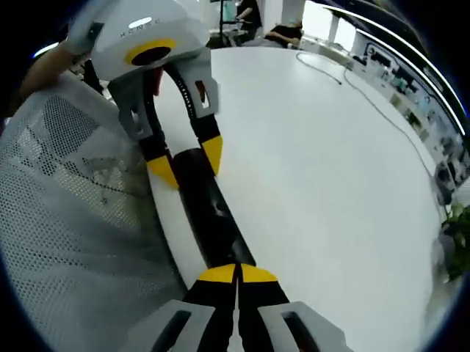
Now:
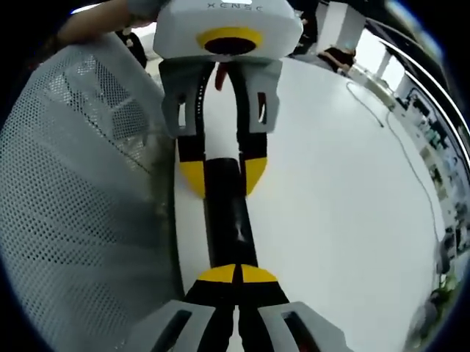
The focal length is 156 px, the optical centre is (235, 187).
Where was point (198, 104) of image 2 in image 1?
[148, 108]
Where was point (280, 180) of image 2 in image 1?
[245, 154]
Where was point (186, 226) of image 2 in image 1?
[169, 218]
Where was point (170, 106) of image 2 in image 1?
[126, 117]
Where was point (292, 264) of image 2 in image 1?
[279, 226]
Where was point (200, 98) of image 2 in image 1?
[148, 103]
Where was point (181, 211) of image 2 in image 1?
[161, 206]
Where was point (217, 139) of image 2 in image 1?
[179, 136]
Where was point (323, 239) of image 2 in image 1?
[303, 195]
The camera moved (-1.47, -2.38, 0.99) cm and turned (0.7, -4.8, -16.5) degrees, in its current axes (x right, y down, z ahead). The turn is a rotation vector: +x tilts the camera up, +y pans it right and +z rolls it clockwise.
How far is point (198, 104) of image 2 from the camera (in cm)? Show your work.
Same point in image 1: (148, 108)
Lens distortion: too large to triangulate
Depth by eye ~ 10.4 cm
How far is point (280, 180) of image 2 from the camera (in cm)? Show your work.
Same point in image 1: (245, 154)
Lens distortion: small
Without the rotation = (245, 154) rotated by (-0.7, 4.8, 16.5) degrees = (267, 162)
Parallax in y = 162 - 180 = -18 px
Pixels from centre = 162 - 187 = -25 px
Depth = (focal length * move down - pixels from centre * move ahead) / parallax = (156 * (-2.38) - (-25) * 0.99) / (-18) = (-371.28 - (-24.75)) / (-18) = -346.53 / (-18) = 19.3 cm
